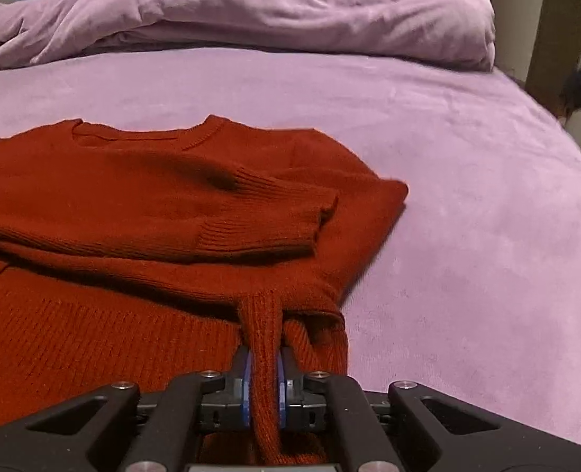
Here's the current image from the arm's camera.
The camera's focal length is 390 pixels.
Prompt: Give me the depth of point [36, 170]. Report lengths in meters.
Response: ~0.289 meters.

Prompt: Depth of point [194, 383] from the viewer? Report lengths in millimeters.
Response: ~90 millimeters.

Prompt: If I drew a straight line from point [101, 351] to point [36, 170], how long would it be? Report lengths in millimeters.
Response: ~219 millimeters.

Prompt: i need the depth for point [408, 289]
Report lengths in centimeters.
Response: ~21.7 centimeters.

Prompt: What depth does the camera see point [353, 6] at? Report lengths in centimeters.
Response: ~71.2 centimeters.

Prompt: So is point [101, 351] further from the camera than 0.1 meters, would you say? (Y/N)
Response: Y.

